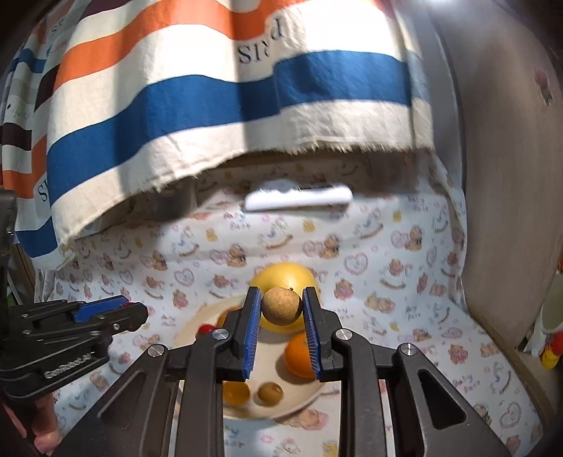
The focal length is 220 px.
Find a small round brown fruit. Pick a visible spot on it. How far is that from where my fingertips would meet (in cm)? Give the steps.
Where the fingertips would meet: pixel (283, 296), depth ≈ 12.9 cm
Small round brown fruit: pixel (282, 305), depth ≈ 11.1 cm
Ahead = object depth - fingertip depth = 11.1 - 12.9 = -1.8 cm
Right of the fingertips ≈ -0.1 cm
Down from the fingertips ≈ 0.0 cm
Distance = sqrt(ahead^2 + right^2 + down^2) = sqrt((-1.8)^2 + (-0.1)^2 + 0.0^2) = 1.8 cm
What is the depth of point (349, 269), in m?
0.305
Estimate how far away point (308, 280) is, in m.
0.230
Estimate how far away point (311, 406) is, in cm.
15.9
